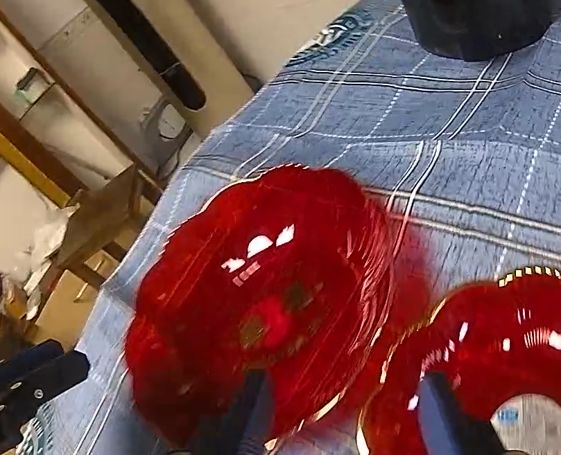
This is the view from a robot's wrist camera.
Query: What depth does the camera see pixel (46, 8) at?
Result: 1577mm
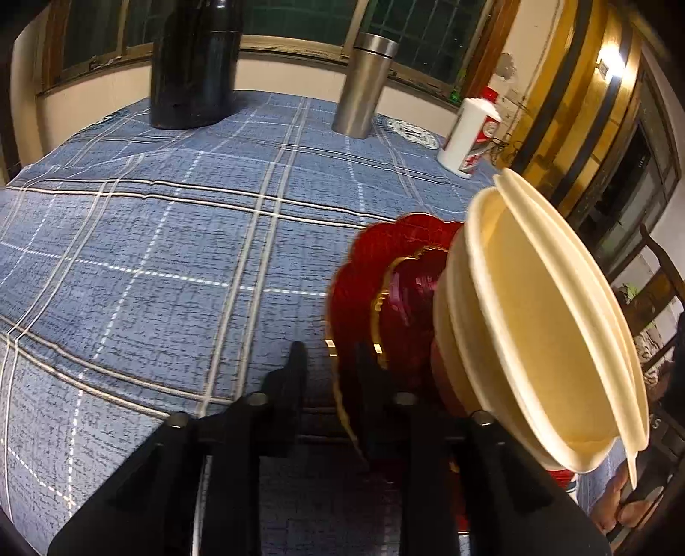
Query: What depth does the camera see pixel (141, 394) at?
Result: 96mm
